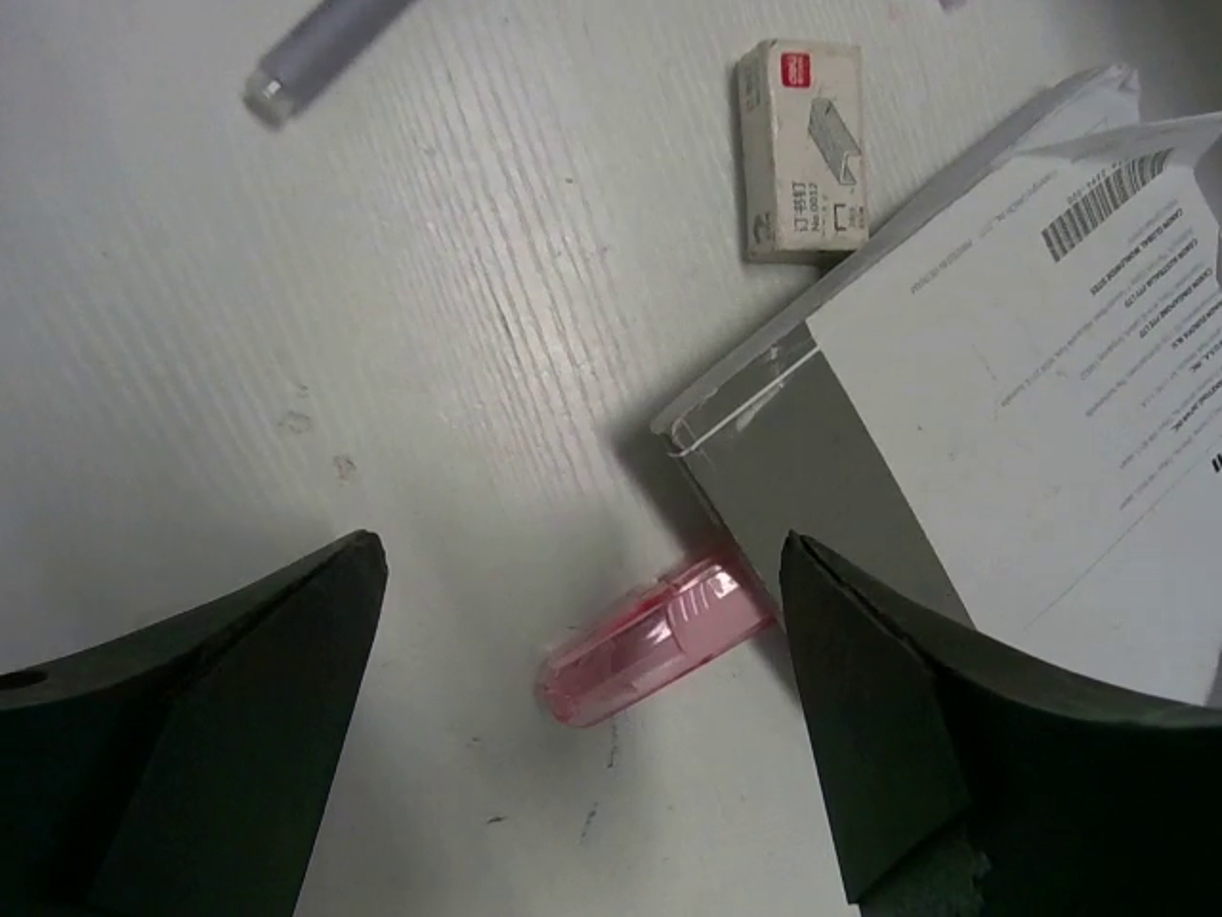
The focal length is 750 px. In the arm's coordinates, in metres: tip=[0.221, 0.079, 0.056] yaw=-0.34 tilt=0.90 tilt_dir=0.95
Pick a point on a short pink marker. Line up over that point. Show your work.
Short pink marker: pixel (650, 642)
Going straight down, the gripper lands at: (527, 527)
Gap right in the image ≈ 0.031 m
Gap up in the image ≈ -0.029 m
Image right, in the arm's axes = (cos(yaw), sin(yaw)) = (cos(-0.34), sin(-0.34)) = (0.943, -0.333)
Image up, in the arm's axes = (-sin(yaw), cos(yaw)) = (0.333, 0.943)
Move = gap right · image right + gap up · image up = 0.031 · (0.943, -0.333) + (-0.029) · (0.333, 0.943) = (0.020, -0.038) m
New position = tip + move = (0.221, 0.079) + (0.020, -0.038) = (0.241, 0.041) m
Length of the move = √(0.020² + (-0.038)²) = 0.043 m
Lined up to begin with (within 0.02 m)? 0.043 ≥ 0.02, so no
